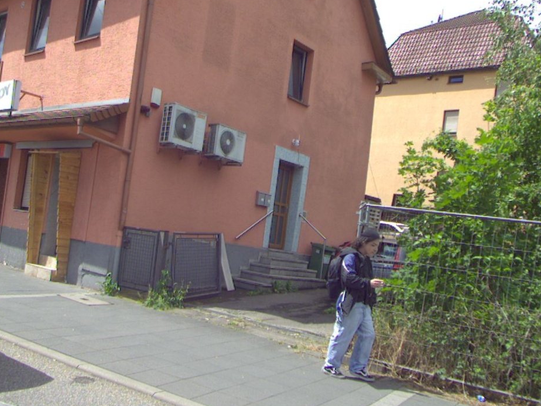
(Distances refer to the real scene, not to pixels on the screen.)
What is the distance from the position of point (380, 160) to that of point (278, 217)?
2221 centimetres

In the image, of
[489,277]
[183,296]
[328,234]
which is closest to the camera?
[489,277]

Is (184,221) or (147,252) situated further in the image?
(184,221)

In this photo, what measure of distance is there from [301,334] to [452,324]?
8.15 feet

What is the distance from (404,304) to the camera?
8040 millimetres

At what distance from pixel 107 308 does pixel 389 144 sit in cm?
2889

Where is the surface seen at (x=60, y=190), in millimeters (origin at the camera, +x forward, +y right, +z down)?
(10893, -4086, -229)

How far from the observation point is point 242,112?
1293 centimetres

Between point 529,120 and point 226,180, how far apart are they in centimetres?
607

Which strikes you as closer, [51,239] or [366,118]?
[51,239]

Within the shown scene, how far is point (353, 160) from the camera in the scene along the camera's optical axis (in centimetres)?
1664

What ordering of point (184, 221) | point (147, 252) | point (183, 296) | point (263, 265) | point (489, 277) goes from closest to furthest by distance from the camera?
point (489, 277), point (183, 296), point (147, 252), point (184, 221), point (263, 265)

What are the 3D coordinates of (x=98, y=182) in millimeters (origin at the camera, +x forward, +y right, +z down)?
(10780, -3292, -375)

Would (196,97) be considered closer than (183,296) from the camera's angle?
No

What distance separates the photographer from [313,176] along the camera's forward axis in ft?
49.5

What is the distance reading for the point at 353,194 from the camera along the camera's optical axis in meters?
16.7

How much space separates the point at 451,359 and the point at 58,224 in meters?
8.49

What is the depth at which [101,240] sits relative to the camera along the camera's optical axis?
1049 centimetres

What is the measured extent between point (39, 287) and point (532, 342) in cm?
770

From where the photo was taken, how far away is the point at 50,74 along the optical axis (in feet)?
40.9

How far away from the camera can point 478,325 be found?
6746 mm

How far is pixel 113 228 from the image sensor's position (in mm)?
10340

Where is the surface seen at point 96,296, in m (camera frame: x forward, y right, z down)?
(9.79, -3.03, 1.58)
